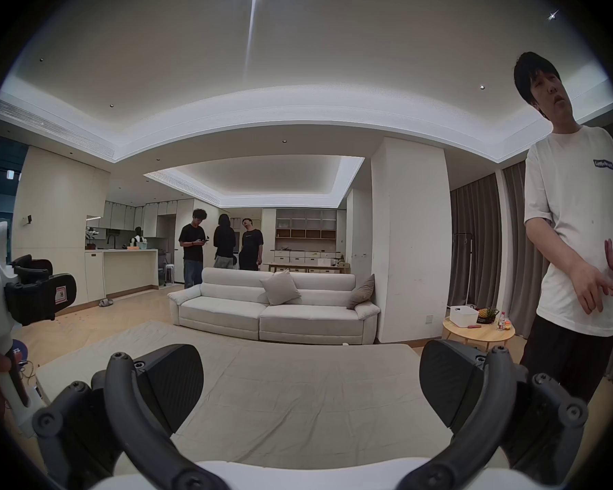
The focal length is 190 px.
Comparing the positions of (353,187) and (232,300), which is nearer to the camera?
(232,300)

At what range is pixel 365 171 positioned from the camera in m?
3.01

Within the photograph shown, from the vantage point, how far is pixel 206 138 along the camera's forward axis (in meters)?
1.92

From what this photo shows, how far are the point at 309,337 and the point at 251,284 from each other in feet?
3.82

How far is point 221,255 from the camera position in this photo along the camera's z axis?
3525 millimetres

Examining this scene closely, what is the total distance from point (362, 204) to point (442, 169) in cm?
213.2

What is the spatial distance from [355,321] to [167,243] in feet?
19.88

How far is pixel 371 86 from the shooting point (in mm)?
1487

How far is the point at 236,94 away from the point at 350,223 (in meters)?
3.26

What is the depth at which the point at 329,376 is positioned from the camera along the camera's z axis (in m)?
0.80

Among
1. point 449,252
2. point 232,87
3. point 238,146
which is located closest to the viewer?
point 232,87

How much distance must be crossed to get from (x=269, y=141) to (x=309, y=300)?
208.9cm

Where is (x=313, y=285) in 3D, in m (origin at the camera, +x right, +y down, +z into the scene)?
(0.092, 0.557, 2.638)

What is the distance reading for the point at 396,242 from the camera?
185.2 cm

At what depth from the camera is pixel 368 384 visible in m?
0.72

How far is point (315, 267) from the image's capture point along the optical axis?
4.17 m

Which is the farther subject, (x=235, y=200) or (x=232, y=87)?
(x=235, y=200)

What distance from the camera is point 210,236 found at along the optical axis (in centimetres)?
580.3

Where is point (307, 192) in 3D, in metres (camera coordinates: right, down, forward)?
(0.033, -1.516, 5.463)

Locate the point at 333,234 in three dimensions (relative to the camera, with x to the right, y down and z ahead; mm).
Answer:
(827, -317, 6043)

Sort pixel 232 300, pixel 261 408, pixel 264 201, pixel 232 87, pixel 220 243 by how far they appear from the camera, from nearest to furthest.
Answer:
pixel 261 408 → pixel 232 87 → pixel 232 300 → pixel 220 243 → pixel 264 201

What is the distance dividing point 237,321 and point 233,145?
2.17 m

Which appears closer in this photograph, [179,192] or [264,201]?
[179,192]
